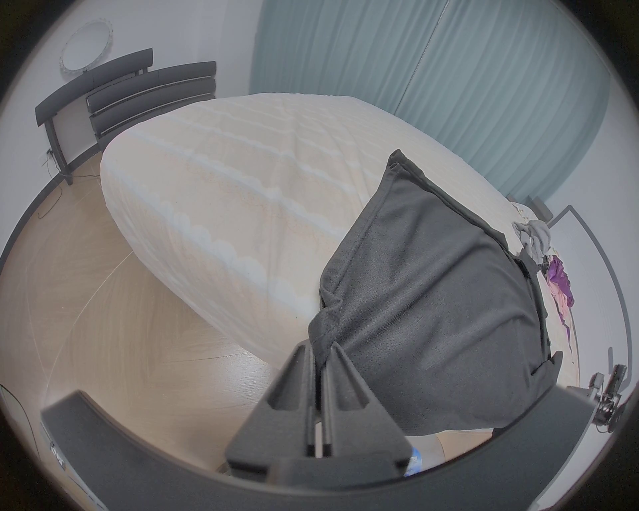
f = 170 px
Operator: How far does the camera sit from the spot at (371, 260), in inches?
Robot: About 5.7 in.
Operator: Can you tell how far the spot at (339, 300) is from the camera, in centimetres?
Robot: The spot at (339, 300) sits about 11.6 cm away.
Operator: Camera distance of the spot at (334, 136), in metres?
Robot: Its depth is about 0.297 m.
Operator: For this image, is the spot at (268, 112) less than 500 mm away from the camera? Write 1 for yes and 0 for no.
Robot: 1
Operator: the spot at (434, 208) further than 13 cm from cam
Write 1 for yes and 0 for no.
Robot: 1
